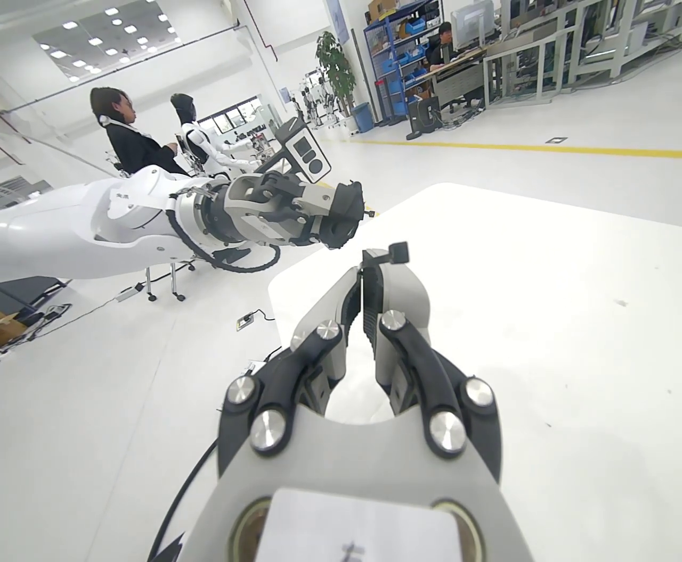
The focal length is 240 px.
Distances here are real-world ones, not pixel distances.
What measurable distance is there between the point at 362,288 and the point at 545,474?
0.827 feet

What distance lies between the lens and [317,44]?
4433mm

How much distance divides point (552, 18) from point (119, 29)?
697.4 cm

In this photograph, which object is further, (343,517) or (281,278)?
(281,278)

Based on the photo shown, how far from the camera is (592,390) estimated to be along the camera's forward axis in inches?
9.40

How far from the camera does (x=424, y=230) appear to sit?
1.826 ft

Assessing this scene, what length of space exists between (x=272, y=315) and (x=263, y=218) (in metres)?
1.570

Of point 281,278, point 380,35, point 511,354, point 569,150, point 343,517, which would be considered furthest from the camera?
point 380,35

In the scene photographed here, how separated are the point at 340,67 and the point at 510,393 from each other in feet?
18.923

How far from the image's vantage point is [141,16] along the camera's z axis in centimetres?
427.2

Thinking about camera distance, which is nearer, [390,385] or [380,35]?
[390,385]

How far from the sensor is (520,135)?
2.472 metres

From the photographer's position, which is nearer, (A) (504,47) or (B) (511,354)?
(B) (511,354)

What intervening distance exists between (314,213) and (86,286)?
17.040 ft

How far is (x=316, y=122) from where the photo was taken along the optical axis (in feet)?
18.891

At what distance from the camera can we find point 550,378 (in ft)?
0.850

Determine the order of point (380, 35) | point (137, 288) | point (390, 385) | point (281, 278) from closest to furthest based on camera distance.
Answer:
point (390, 385), point (281, 278), point (137, 288), point (380, 35)

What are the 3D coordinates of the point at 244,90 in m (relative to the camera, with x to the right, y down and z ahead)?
(-2.536, -3.746, 5.147)

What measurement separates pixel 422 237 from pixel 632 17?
13.432 ft

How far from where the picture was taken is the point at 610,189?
1468 millimetres

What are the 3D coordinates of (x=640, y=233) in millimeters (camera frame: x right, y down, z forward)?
(418, -43, 356)

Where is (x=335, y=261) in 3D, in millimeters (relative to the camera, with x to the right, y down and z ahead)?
(-63, -3, 585)

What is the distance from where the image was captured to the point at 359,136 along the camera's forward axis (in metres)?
4.967
